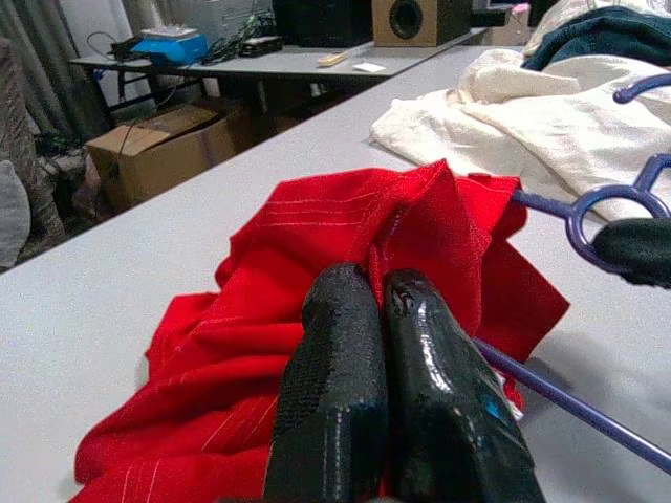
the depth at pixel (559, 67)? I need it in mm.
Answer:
Around 520mm.
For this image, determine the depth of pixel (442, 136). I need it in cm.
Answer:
Around 56.1cm.
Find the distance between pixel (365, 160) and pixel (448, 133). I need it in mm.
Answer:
Around 116mm.
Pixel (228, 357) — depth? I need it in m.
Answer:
Around 0.209m.
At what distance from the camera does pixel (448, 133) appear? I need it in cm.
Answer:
Around 55.6cm.
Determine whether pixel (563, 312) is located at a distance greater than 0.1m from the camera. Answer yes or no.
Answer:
Yes.
